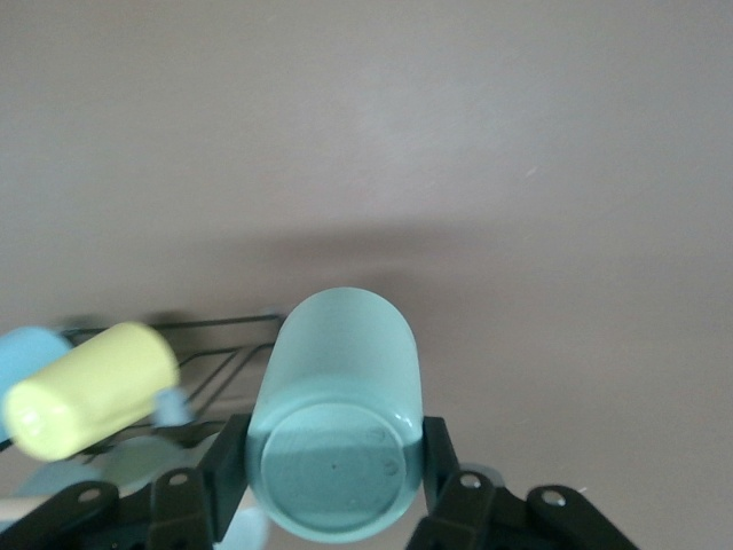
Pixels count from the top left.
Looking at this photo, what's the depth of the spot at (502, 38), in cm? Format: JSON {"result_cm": 36}
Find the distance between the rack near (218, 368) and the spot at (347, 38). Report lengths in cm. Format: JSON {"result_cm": 32}
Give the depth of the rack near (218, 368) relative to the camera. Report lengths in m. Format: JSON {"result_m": 0.43}
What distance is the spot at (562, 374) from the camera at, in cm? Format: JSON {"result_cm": 42}
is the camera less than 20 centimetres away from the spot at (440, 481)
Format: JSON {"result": true}
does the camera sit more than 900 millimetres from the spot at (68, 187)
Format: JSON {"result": false}
